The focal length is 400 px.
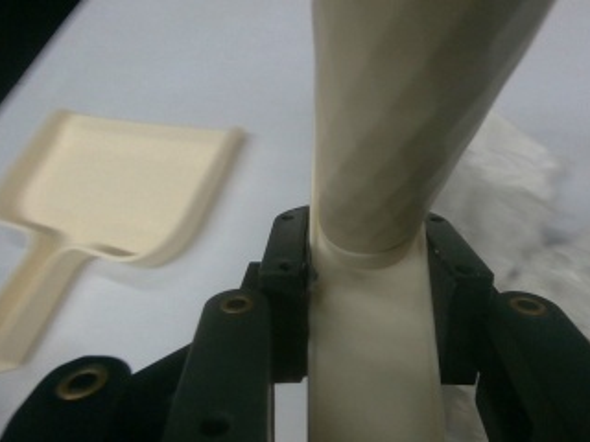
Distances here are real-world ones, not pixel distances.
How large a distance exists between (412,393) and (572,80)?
0.666 feet

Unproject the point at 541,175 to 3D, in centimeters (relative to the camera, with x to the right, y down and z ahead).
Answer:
(11.6, -2.1, 18.1)

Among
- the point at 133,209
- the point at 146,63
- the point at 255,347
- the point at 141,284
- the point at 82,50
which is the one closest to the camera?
the point at 255,347

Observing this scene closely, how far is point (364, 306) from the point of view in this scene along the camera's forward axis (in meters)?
0.083

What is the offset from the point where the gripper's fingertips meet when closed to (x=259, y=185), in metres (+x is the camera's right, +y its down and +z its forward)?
(-0.036, -0.030, 0.124)

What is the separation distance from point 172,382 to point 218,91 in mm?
252

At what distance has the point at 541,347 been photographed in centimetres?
5.9

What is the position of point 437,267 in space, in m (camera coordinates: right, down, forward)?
(0.030, 0.010, 0.083)

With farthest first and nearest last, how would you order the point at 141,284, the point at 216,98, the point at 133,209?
the point at 216,98 → the point at 133,209 → the point at 141,284

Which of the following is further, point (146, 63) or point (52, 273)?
point (146, 63)

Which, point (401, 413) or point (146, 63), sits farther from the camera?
point (146, 63)

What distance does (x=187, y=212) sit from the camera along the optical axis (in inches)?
8.92

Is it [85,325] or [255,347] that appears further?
[85,325]

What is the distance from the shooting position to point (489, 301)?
0.074 m

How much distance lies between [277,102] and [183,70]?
3.86 inches

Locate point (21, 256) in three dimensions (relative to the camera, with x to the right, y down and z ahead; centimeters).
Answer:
(-18.5, 2.4, 28.0)

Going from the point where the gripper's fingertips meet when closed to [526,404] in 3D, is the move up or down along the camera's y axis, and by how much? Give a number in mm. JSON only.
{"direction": "down", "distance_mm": 17}

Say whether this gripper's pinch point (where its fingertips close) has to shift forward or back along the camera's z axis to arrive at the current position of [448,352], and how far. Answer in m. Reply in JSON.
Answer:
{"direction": "back", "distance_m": 0.033}

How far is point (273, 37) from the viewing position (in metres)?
0.294

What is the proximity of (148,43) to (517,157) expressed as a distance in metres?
0.308

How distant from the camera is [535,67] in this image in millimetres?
208

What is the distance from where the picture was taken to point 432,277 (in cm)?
8.6

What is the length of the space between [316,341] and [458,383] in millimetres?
31

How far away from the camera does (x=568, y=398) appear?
5.0 cm

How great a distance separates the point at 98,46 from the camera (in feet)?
1.230

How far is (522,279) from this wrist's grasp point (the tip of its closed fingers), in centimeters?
9.8

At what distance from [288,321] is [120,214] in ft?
0.701
